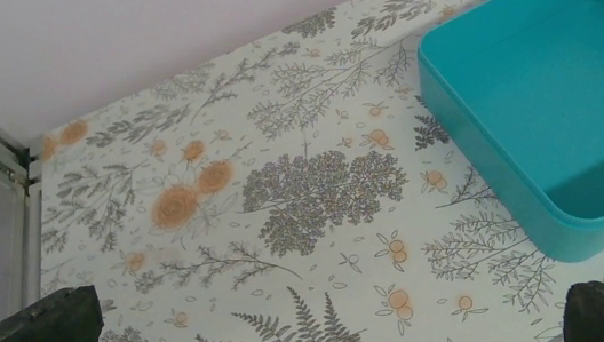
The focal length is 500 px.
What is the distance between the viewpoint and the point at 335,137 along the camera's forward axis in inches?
16.19

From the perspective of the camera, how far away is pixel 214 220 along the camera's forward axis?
402 mm

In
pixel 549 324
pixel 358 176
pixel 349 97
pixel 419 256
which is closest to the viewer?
pixel 549 324

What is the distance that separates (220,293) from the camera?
1.209ft

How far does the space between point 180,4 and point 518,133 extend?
0.321 m

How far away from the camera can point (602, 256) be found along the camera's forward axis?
310 mm

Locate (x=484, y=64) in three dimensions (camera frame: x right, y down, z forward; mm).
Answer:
(153, -89, 403)

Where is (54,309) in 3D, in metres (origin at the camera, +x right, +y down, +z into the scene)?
(-0.041, 0.023, 0.085)

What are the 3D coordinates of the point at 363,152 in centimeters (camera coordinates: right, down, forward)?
(4.9, -1.5, 39.7)

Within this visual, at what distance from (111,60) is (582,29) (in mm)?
429

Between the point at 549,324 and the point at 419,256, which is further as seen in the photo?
the point at 419,256

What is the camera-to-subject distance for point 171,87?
1.623ft

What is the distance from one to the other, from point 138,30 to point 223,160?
0.157 meters

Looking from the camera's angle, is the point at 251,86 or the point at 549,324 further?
the point at 251,86

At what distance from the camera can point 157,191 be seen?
43.1 centimetres

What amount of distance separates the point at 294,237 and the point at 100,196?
7.44 inches

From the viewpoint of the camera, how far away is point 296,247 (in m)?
0.371

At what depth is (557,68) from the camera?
1.261 feet

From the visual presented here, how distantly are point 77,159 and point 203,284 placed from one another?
0.197 m

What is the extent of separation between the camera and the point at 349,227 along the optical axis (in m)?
0.367

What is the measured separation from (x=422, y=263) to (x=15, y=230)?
38.1 centimetres

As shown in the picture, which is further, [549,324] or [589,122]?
[589,122]

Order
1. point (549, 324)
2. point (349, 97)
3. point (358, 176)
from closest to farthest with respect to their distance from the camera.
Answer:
1. point (549, 324)
2. point (358, 176)
3. point (349, 97)
